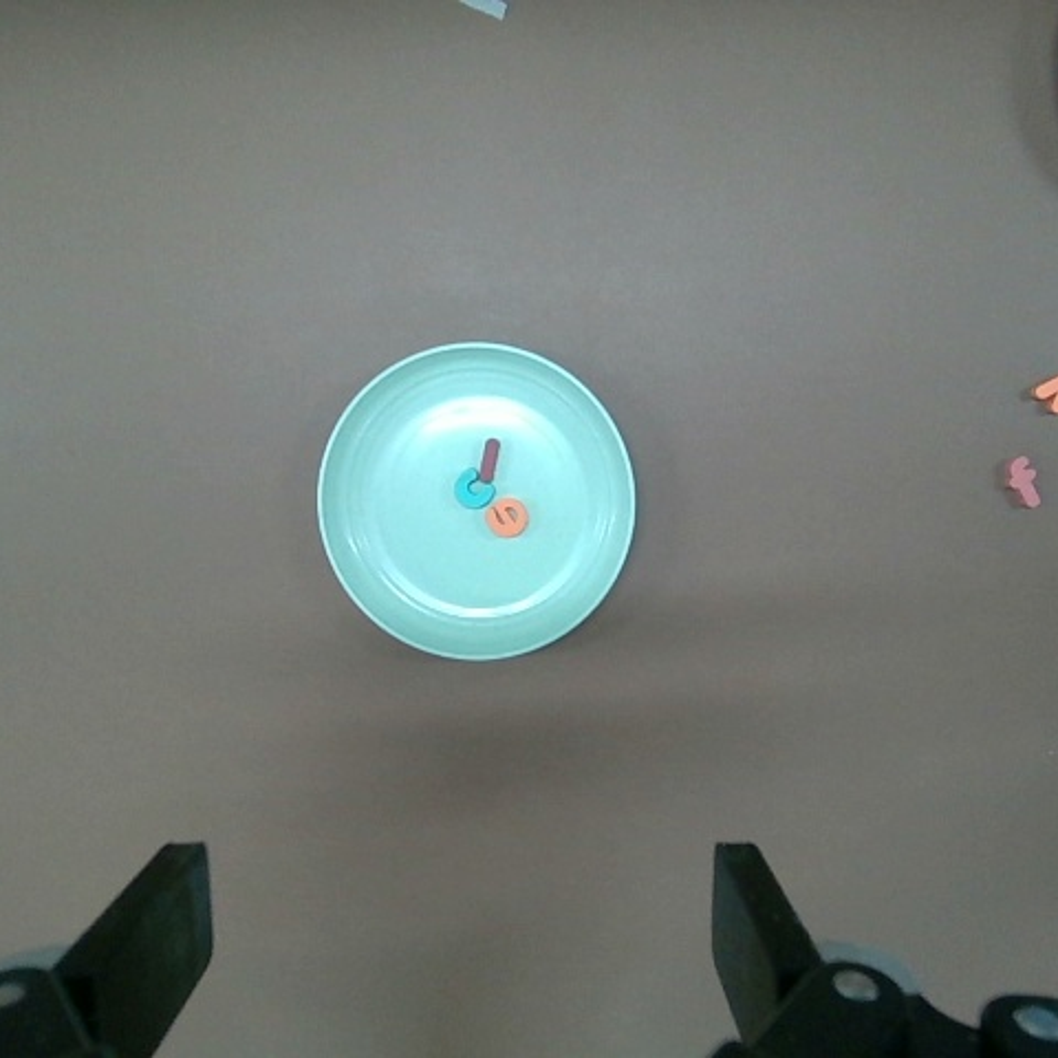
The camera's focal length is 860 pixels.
how wide the green plate is?
Answer: The physical width of the green plate comes out to 19.7 cm.
Tell me the distance between the camera and the green plate.
Answer: Measured from the camera, the green plate is 55.0 cm away.
